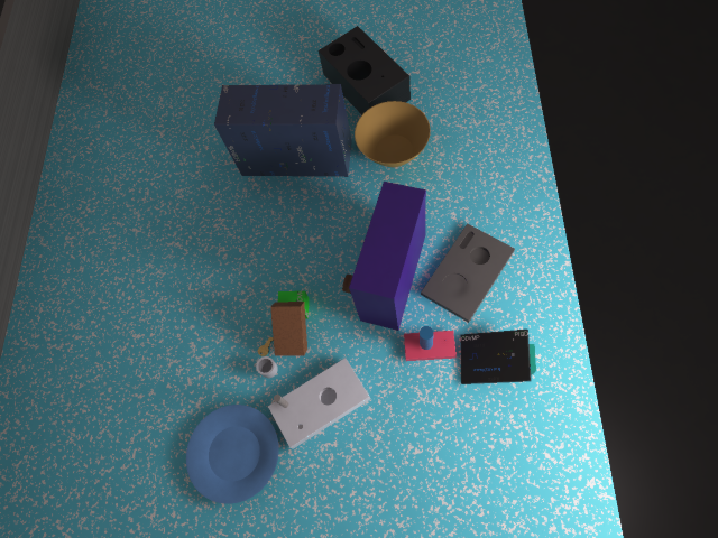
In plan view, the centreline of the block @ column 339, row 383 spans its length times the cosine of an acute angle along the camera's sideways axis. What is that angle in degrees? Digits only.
31

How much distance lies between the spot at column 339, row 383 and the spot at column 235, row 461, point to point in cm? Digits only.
21

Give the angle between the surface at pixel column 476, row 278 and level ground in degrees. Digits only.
0

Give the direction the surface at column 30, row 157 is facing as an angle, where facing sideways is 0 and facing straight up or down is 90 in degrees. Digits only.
0

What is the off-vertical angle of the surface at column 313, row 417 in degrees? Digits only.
90

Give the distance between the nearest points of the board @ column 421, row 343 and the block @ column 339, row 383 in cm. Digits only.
8

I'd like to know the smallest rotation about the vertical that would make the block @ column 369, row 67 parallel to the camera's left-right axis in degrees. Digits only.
54

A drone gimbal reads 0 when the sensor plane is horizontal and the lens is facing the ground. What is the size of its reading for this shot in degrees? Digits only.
24

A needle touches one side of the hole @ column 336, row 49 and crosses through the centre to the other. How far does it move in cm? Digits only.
3

